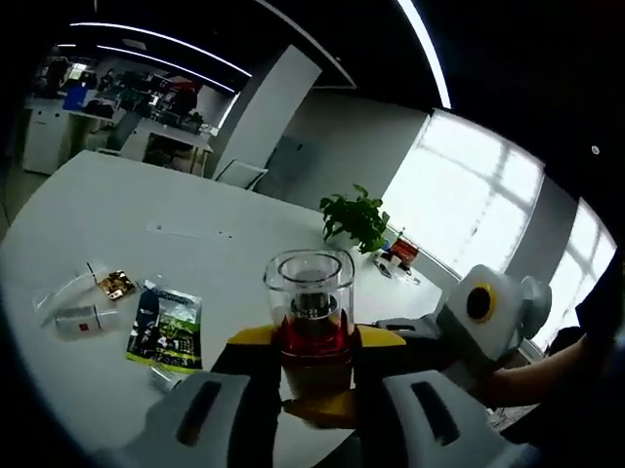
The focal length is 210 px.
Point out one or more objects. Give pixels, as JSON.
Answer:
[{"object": "bench", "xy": [117, 214]}]

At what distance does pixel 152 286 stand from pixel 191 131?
145.84 inches

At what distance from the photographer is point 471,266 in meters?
1.808

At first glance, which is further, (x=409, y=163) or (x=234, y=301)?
(x=409, y=163)

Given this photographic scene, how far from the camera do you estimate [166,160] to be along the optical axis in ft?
8.761

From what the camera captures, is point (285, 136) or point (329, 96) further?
point (285, 136)

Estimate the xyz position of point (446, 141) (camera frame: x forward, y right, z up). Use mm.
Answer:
(2065, 1667, 1172)

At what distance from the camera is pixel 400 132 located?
2.422 metres

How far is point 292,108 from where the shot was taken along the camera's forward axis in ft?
8.809

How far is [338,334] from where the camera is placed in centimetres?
8.6

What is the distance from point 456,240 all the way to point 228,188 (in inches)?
90.04

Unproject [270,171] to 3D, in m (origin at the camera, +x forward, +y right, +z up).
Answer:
(3.774, -0.895, 1.197)

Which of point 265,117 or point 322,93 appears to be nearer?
point 265,117

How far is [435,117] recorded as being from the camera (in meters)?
2.159

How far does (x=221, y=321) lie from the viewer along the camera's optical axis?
320mm

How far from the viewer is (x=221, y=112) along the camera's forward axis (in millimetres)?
4977

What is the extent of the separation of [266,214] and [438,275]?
6.562ft

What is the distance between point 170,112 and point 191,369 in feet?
13.004
